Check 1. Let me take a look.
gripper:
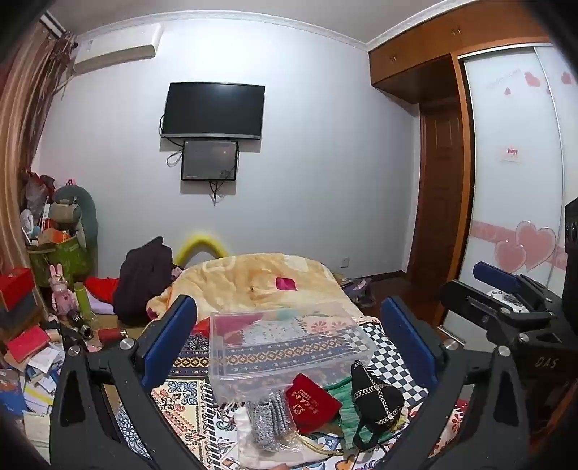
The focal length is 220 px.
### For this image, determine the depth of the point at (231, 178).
150.5 cm or so.

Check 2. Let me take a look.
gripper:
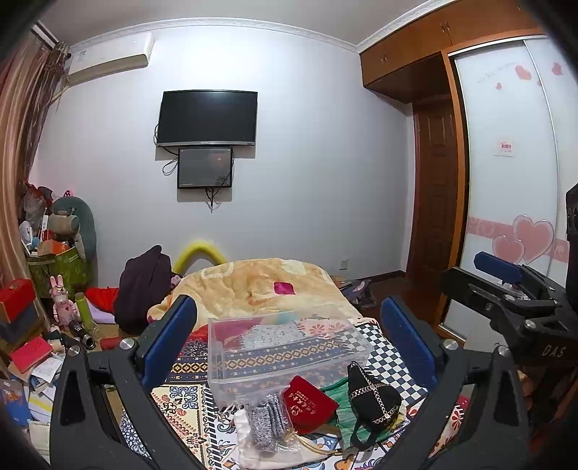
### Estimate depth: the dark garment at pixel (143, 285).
The camera is 76.8 cm from the dark garment at pixel (143, 285).

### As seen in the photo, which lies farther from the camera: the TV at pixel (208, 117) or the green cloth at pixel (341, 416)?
Looks like the TV.

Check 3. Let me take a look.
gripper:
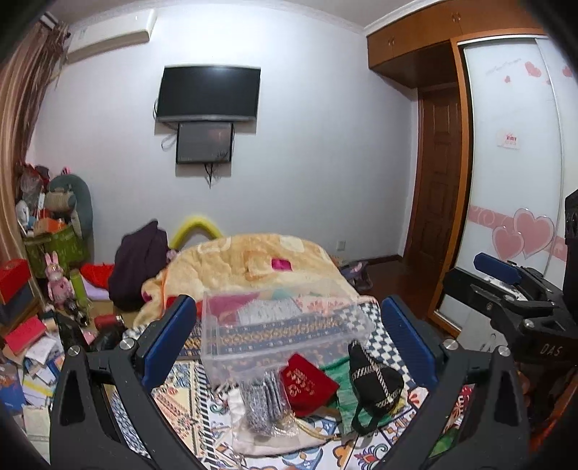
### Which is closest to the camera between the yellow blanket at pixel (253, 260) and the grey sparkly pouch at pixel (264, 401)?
The grey sparkly pouch is nearer the lens.

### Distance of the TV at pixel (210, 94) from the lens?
It's roughly 126.4 cm from the lens.

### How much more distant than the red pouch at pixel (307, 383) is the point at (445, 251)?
Just about 153.7 cm.

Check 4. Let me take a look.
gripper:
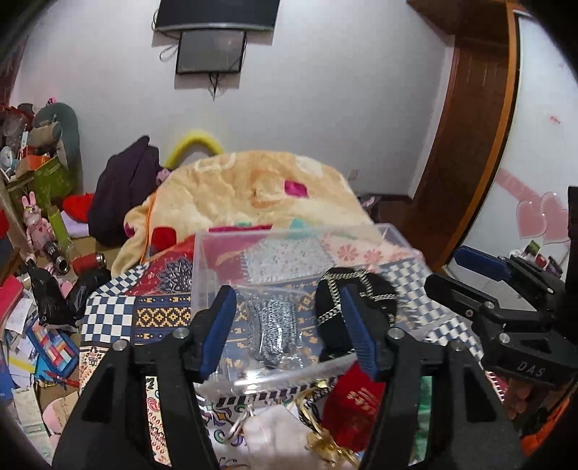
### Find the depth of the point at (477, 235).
The point at (477, 235) sits about 100.7 cm away.

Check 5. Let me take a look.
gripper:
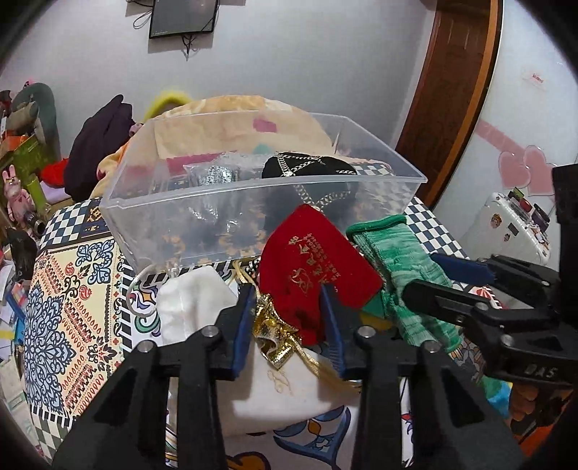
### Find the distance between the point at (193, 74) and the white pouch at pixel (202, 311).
Approximately 151.9 cm.

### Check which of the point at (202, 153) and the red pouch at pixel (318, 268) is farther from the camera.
The point at (202, 153) is the farther one.

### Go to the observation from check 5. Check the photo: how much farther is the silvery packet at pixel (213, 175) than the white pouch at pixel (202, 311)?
Roughly 8.3 cm farther from the camera.

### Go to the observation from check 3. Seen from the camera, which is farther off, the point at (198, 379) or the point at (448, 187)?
The point at (448, 187) is the more distant one.

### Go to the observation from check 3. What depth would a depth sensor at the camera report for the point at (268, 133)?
Maybe 156.4 cm.

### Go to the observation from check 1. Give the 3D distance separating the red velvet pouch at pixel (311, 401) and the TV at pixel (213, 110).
I get 166.0 cm.

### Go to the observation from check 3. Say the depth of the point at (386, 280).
Somewhere near 202.0 cm.

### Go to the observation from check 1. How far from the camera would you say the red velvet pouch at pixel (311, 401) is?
Approximately 22.4 cm.

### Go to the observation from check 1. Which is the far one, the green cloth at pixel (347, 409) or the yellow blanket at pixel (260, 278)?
The farther one is the yellow blanket.

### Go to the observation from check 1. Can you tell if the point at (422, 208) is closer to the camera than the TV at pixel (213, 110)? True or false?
false

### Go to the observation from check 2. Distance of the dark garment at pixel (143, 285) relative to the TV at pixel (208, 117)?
Estimated: 121.0 cm.

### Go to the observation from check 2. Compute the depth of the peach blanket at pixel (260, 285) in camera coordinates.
It's 89.4 cm away.

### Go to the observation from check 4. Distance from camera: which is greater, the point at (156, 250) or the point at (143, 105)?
The point at (143, 105) is further away.

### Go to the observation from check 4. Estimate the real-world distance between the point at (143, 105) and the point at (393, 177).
225.8 cm

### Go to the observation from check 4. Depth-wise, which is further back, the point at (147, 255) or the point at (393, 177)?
The point at (393, 177) is the more distant one.

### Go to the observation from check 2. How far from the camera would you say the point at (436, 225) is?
190.3 cm or so.

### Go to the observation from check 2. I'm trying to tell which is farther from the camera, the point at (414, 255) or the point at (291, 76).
Looks like the point at (414, 255).

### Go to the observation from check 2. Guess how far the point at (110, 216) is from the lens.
Looks like 128.7 cm.

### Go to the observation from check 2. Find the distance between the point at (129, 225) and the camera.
I'd say 136.4 cm.

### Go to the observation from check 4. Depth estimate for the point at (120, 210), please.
Maybe 55.6 cm.

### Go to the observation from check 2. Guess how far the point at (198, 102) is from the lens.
Roughly 131.0 cm.

